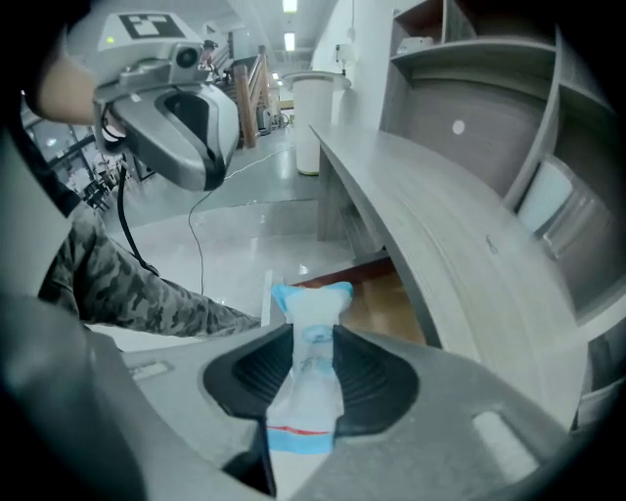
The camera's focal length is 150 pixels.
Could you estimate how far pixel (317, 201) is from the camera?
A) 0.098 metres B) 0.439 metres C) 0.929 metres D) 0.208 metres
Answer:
C
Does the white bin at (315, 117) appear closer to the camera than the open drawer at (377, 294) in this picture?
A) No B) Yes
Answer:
A
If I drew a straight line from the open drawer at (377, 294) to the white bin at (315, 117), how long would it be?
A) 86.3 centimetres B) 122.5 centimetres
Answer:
B
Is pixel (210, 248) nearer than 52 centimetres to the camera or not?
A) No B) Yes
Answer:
A
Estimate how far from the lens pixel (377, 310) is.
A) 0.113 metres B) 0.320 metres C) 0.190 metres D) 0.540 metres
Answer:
C
